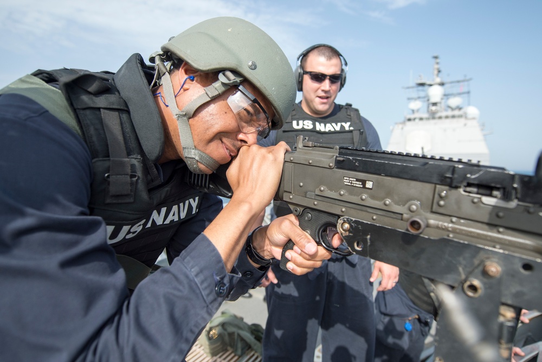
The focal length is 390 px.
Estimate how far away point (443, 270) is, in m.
0.576
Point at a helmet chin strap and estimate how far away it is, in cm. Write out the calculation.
Location: (189, 112)
Opposite edges: (159, 55), (194, 172)
Size in the image = sqrt((194 - 159)^2 + (172 - 55)^2) = 122 px
Real size: about 22.7 cm
Depth = focal length * real size / size in the image = 390 * 22.7 / 122 = 72.6 cm
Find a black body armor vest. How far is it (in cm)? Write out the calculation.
Location: (128, 158)
Opposite edges: (97, 74), (160, 253)
Size in the image = sqrt((160 - 97)^2 + (253 - 74)^2) = 190 px
Real size: about 32.4 cm
Depth = focal length * real size / size in the image = 390 * 32.4 / 190 = 66.5 cm
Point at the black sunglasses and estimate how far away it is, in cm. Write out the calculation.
Location: (323, 77)
Opposite edges: (303, 73), (340, 79)
Size in the image = sqrt((340 - 303)^2 + (79 - 73)^2) = 37 px
Real size: about 12.2 cm
Depth = focal length * real size / size in the image = 390 * 12.2 / 37 = 128.6 cm
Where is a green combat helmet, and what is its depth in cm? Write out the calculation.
Location: (233, 68)
Opposite edges: (164, 91), (282, 52)
Size in the image = sqrt((282 - 164)^2 + (91 - 52)^2) = 124 px
Real size: about 23.1 cm
Depth = focal length * real size / size in the image = 390 * 23.1 / 124 = 72.7 cm
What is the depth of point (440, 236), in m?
0.580
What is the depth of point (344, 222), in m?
0.692
